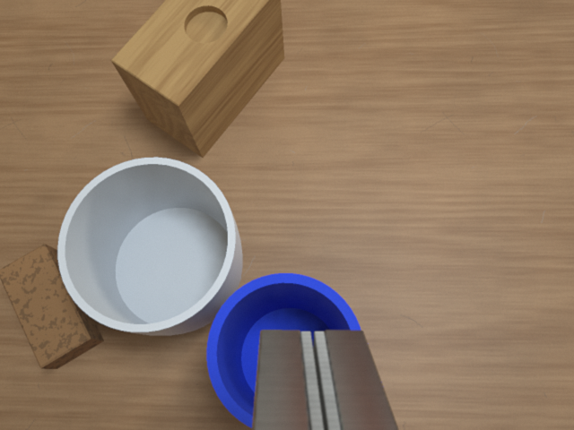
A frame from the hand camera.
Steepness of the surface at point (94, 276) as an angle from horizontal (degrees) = 87
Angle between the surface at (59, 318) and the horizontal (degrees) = 0
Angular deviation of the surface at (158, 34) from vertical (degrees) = 90
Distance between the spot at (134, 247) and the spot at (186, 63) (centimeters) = 9
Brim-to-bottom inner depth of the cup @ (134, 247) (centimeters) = 5
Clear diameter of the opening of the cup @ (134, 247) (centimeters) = 7
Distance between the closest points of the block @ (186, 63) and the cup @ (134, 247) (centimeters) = 2
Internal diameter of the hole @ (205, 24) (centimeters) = 2
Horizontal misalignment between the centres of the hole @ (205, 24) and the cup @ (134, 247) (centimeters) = 10
